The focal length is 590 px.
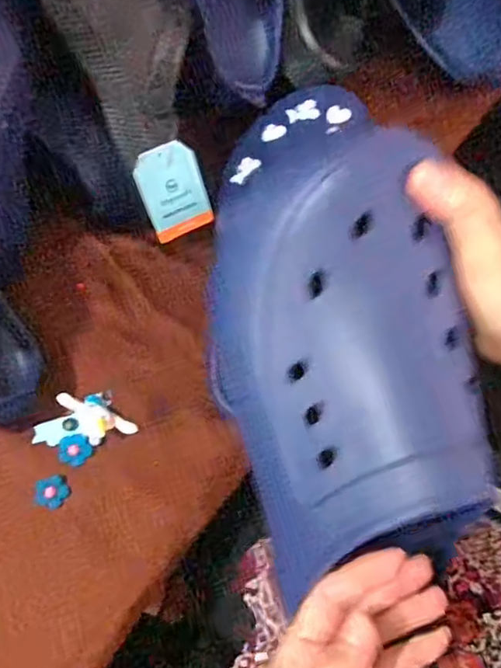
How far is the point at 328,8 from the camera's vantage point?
1.885 ft

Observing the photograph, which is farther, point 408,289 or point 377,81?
point 377,81

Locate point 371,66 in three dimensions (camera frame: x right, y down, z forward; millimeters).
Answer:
(124, -273, 594)

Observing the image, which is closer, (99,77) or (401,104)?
(99,77)

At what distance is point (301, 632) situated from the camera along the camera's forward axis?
0.288 meters

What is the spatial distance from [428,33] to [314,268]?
41.7 centimetres

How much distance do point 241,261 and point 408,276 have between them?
0.081m

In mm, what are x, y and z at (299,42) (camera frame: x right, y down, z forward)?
(45, -267, 531)

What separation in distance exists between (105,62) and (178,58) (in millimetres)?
55

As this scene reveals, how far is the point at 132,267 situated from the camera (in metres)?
0.526

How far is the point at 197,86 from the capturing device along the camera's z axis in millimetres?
479

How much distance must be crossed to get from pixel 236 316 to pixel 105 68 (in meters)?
0.257

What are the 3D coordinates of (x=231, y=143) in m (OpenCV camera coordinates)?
(-0.016, -0.168, 0.514)

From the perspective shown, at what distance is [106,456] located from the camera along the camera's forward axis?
468mm

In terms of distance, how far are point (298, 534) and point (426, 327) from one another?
12.0 centimetres

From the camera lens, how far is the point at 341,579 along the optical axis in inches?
11.57

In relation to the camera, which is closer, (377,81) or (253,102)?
(253,102)

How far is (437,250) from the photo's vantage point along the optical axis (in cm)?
27.4

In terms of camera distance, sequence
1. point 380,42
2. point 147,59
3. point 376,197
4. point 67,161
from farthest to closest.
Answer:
1. point 380,42
2. point 67,161
3. point 147,59
4. point 376,197

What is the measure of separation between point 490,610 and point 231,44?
49.0 cm

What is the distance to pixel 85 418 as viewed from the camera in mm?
461

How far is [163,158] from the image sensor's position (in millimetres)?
465

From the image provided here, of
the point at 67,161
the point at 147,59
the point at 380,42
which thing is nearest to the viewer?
the point at 147,59
